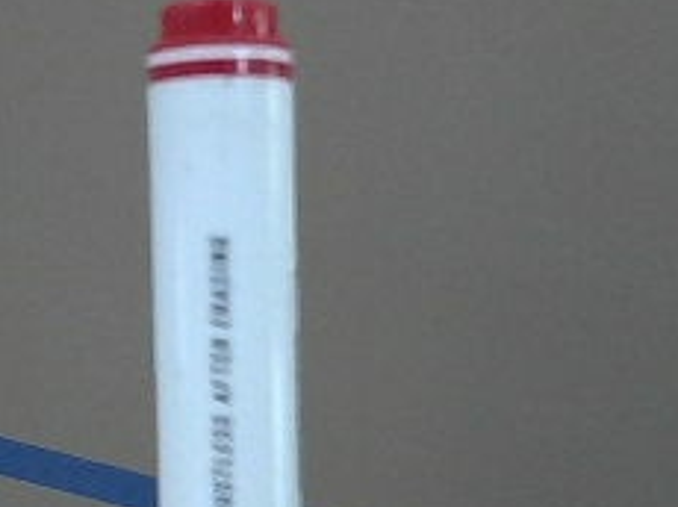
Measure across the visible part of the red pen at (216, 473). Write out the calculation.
Physical size: about 1.4 cm
Edges: (156, 475), (298, 472)
Apparent size = sqrt((298 - 156)^2 + (475 - 472)^2) = 142 px
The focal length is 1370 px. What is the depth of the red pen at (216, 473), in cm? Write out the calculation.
Distance = focal length * physical size / apparent size = 1370 * 1.4 / 142 = 13.5 cm
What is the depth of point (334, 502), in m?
0.359
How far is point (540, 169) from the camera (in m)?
0.350
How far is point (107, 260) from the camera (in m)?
0.365
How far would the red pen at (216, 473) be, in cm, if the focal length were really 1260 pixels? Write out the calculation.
Distance = focal length * physical size / apparent size = 1260 * 1.4 / 142 = 12.4 cm
